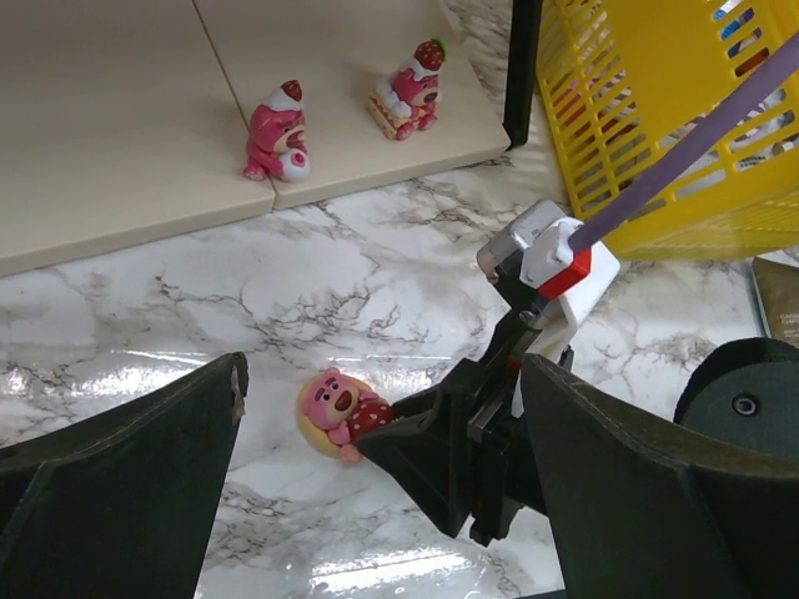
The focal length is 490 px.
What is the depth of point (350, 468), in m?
0.337
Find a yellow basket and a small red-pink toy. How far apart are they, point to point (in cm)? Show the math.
Yellow basket: pixel (631, 69), depth ≈ 40.6 cm
Small red-pink toy: pixel (276, 142), depth ≈ 30.5 cm
Difference across the image ≈ 28.8 cm
Depth difference = 40.6 − 30.5 = 10.1 cm
Straight-line distance = √(difference across the image² + depth difference²) = √(28.8² + 10.1²) = 30.5 cm
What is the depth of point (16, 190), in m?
0.276
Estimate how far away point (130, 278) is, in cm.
31.3
